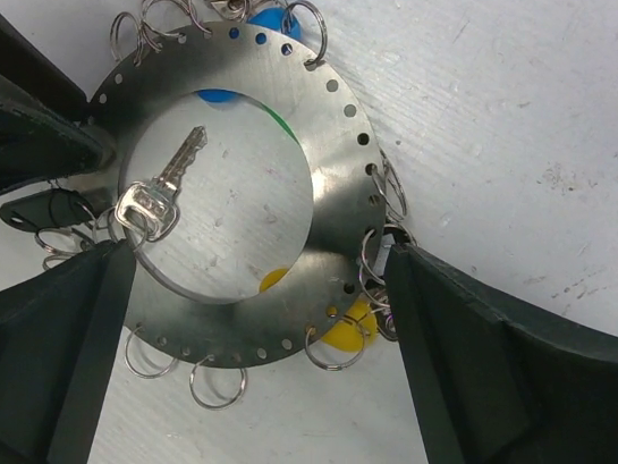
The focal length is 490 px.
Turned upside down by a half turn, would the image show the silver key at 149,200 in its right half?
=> yes
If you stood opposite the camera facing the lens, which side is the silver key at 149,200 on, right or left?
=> right
